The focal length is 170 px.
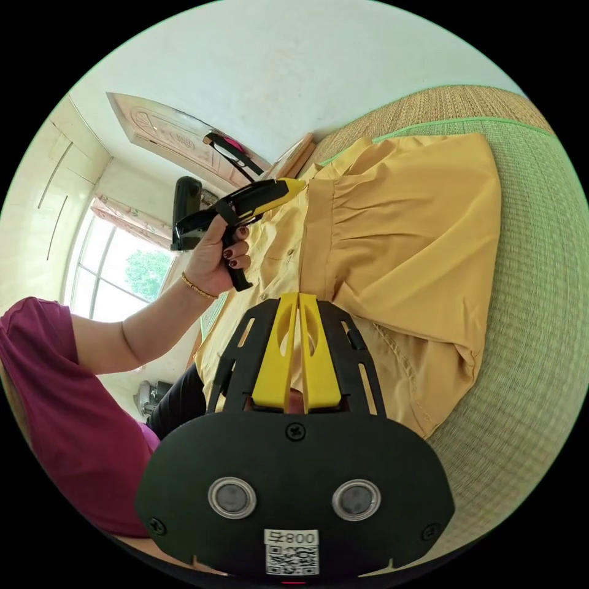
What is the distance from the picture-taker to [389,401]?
11.2 centimetres

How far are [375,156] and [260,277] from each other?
0.387 meters

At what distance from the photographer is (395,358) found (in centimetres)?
13.1

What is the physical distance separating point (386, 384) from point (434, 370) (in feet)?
0.143

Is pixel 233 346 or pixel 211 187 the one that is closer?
pixel 233 346

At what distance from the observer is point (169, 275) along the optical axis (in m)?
2.833

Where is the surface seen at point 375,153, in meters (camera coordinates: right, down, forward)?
(0.155, -0.282, 0.249)

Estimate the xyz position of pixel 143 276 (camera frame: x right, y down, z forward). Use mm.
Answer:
(-3138, -414, 2671)

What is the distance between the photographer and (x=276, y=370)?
0.069 meters

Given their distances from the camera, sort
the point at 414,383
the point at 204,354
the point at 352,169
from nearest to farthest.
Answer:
the point at 414,383 < the point at 352,169 < the point at 204,354

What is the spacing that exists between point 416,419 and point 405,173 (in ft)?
0.984

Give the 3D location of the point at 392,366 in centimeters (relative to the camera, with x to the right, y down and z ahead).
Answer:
(8.3, 6.1, 13.0)

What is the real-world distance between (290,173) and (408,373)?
2.654 feet

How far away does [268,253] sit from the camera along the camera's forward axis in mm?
441

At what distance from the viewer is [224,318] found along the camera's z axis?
22.84 inches

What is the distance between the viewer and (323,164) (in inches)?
19.02

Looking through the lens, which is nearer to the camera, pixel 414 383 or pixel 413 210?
pixel 414 383

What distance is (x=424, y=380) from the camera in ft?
0.323

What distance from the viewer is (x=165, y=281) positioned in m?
2.844

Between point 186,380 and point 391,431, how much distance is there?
27.27 inches

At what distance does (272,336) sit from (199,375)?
0.623 meters

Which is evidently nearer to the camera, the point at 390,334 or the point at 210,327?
the point at 390,334

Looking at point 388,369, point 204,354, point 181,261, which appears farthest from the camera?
point 181,261
